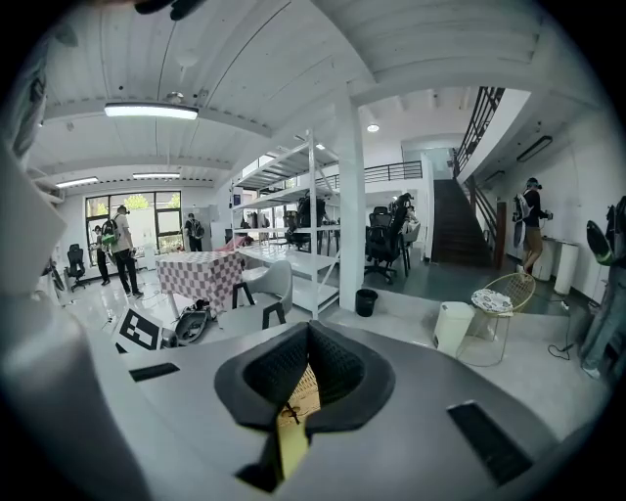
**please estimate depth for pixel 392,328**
I'd estimate 1.326 metres.

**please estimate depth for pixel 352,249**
I'd estimate 1.599 metres.

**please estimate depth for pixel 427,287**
I'd estimate 1.516 metres.

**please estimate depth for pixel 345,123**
I'd estimate 1.391 metres.

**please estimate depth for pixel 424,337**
I'd estimate 1.113 metres.

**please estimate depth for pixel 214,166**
I'd estimate 3.125 metres.

